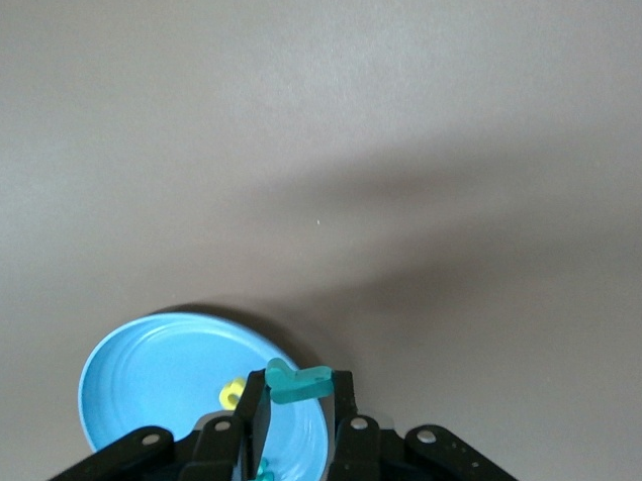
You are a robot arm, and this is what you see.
Looking at this photo, what's the depth of the spot at (536,332)? Use a full sentence. The distance between the camera and the spot at (536,332) comes out to 10.4 inches.
The blue plate at (129,373) from the spot at (536,332), distance? Use a full sentence. The blue plate at (129,373) and the spot at (536,332) are 12.1 inches apart.
Which is more close to camera, the spot at (21,452) or the blue plate at (129,373)? Use a full sentence. Comparing how far the spot at (21,452) and the blue plate at (129,373) are from the camera, the nearer is the blue plate at (129,373).
As seen in the photo, which lies farther from the camera: the spot at (178,425) or the spot at (554,387)? Use a full sentence. Between the spot at (178,425) and the spot at (554,387), the more distant from the lens is the spot at (178,425).
Let me know the depth of the spot at (283,241). Use a full sentence. Seen from the camera, the spot at (283,241) lies at a depth of 10.6 inches.
What's the distance to the spot at (80,178) from the camera position? Use a full sentence. The distance from the camera to the spot at (80,178) is 11.0 inches.
